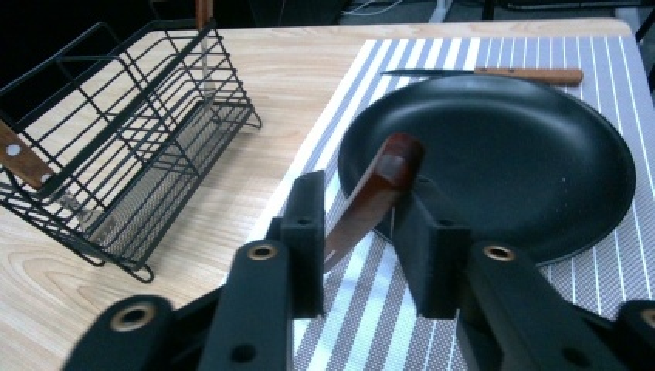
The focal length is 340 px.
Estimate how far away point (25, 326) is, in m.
0.28
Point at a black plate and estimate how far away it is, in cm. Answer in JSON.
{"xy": [529, 164], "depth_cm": 27.1}
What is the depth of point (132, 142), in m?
0.43
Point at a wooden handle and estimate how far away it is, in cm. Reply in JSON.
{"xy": [399, 169], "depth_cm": 8.8}
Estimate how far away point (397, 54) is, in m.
0.44
